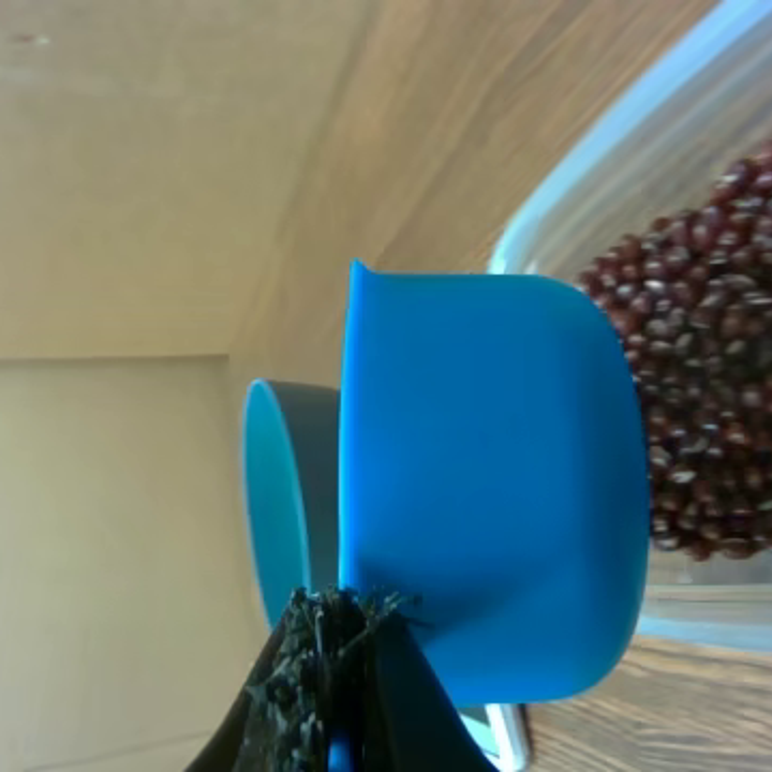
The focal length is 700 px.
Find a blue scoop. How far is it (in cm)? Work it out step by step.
Location: (492, 468)
Endpoints: (339, 484), (646, 484)
Size in pixels = 646 - 339 = 307 px
Actual size ≈ 4.9 cm
Depth = focal length × actual size / size in pixels = 700 × 4.9 / 307 = 11.2 cm
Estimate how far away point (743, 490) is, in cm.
17.3
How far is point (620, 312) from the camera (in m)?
0.207
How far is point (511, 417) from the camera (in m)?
0.107
